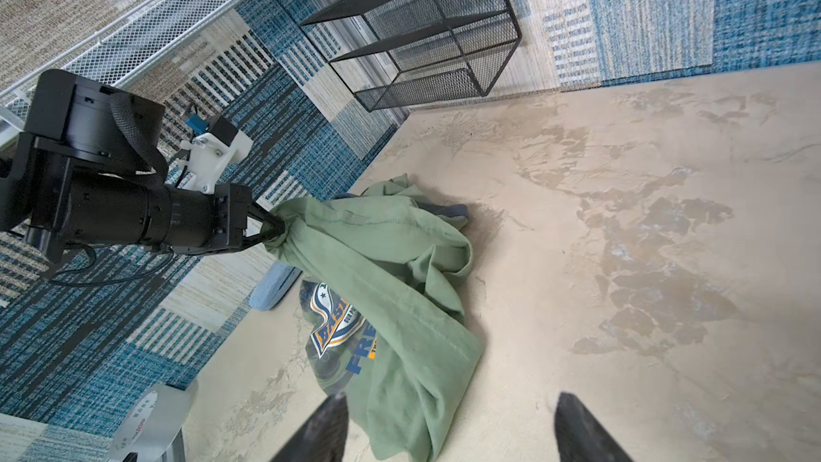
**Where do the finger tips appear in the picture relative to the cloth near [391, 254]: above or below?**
below

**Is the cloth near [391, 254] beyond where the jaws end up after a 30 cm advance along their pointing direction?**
nope

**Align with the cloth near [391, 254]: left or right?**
left

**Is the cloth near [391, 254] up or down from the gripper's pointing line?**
down

